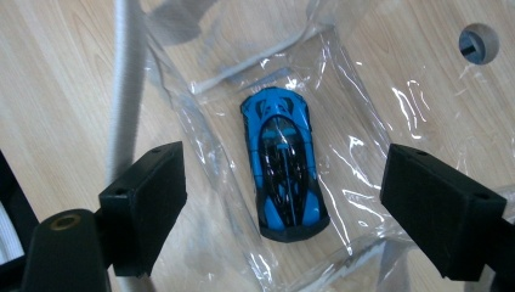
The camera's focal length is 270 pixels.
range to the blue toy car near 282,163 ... 10 in.
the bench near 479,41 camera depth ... 12 in.
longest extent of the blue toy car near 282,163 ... 6 in.
